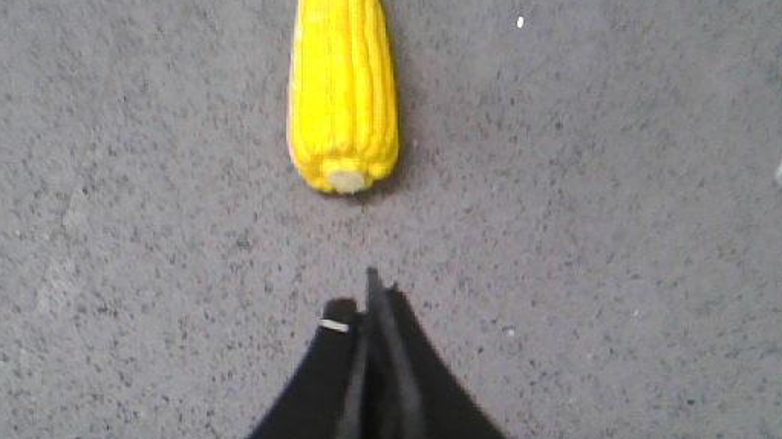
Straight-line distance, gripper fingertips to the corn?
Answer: 0.218 m
